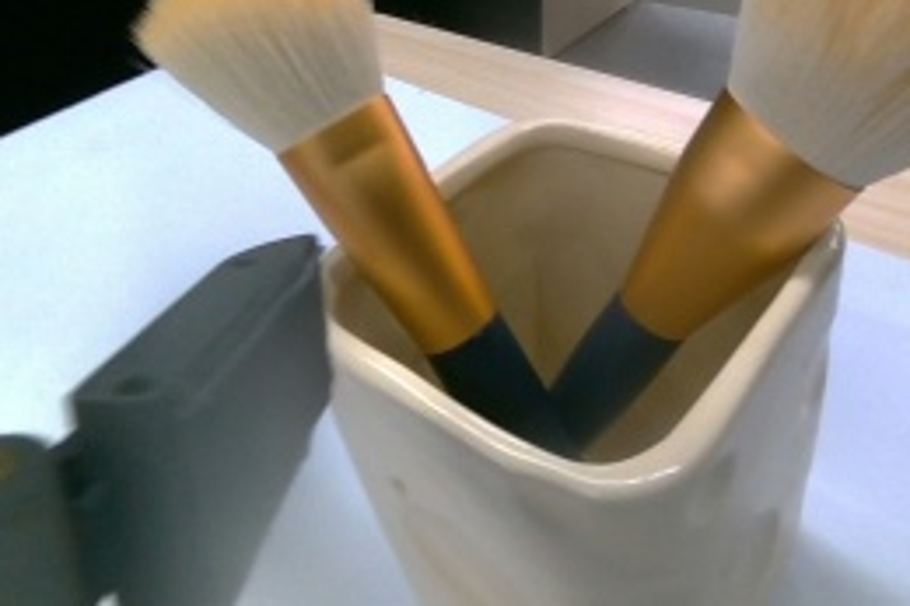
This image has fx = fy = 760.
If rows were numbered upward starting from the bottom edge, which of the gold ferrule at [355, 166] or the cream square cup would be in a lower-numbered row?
the cream square cup
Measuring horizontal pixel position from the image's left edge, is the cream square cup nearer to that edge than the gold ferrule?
no
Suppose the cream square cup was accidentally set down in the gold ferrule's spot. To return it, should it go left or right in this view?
right
